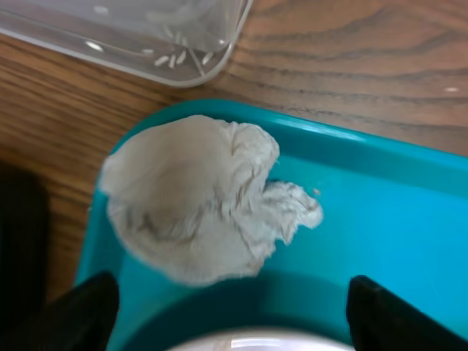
The lateral correction needed for the teal serving tray at (431,227) is to the right.
Only counting the approach direction, the teal serving tray at (431,227) is forward of the fingertip plane by 5cm.
